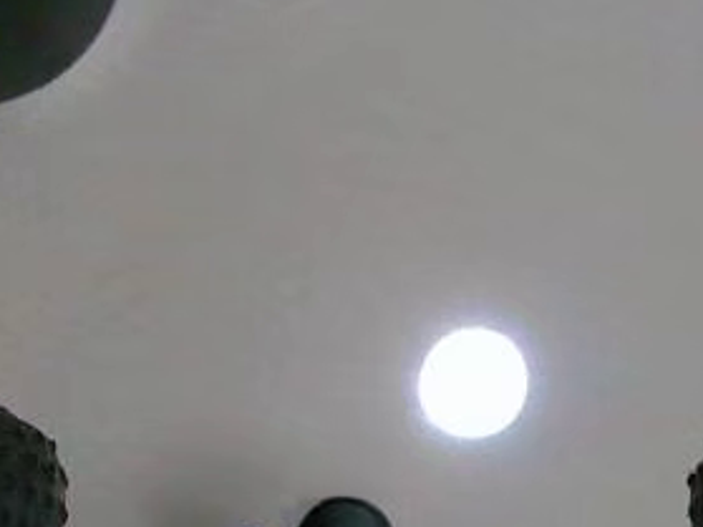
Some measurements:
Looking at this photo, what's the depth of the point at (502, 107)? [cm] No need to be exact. Around 65 cm.
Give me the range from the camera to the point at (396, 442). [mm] Somewhere near 627 mm.
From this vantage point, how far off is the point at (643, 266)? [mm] It's 639 mm away.
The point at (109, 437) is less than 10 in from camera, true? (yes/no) no
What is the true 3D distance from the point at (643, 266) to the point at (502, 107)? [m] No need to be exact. Estimated: 0.13 m.
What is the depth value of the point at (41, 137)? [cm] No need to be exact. Estimated at 66 cm.
